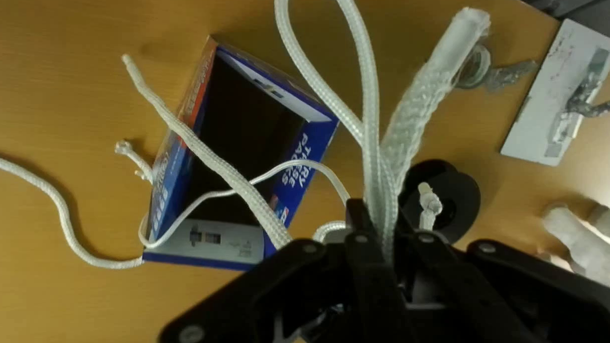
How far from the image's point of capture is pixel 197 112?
0.39 metres

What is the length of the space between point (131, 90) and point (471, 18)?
0.55m

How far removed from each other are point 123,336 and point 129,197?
1.082 ft

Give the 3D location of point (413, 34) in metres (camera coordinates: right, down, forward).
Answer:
(0.197, -0.251, 0.667)

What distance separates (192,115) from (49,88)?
0.30 m

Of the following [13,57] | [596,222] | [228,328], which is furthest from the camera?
[596,222]

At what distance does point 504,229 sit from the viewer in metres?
0.97

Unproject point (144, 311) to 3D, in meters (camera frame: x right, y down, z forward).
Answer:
(-0.330, 0.288, 0.752)

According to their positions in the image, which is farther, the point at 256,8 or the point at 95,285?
the point at 95,285

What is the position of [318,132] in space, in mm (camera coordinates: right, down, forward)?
(18, -50, 472)

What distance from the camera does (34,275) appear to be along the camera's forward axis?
65.0cm

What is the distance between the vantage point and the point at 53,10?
19.78 inches

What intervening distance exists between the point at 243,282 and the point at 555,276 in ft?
0.29

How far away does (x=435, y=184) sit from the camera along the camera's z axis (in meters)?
0.74

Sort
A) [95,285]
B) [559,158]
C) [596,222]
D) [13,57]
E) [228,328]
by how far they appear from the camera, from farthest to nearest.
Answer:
[596,222] → [559,158] → [95,285] → [13,57] → [228,328]

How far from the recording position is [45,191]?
0.59 meters

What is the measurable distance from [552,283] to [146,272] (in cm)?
74.0

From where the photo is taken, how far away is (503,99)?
31.17 inches

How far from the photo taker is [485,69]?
2.297ft

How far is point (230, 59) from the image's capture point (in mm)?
405

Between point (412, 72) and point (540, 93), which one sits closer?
point (412, 72)

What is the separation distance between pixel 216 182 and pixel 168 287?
0.966 ft

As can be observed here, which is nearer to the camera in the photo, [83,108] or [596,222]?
[83,108]
